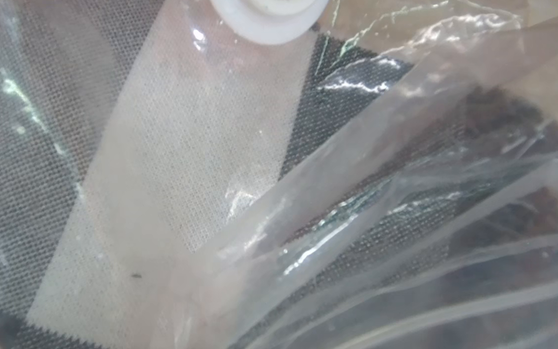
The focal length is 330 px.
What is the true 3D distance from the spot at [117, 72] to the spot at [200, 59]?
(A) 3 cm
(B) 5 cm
(A) 3 cm
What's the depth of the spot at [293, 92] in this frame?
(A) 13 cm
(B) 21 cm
(A) 13 cm
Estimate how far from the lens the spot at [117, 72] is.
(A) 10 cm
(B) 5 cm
(A) 10 cm
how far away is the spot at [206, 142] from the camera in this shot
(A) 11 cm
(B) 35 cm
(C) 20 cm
(A) 11 cm
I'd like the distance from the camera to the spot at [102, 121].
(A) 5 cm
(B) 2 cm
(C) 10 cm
(C) 10 cm
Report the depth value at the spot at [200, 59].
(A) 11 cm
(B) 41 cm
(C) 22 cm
(A) 11 cm
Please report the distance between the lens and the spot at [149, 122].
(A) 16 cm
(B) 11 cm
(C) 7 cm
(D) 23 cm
(B) 11 cm
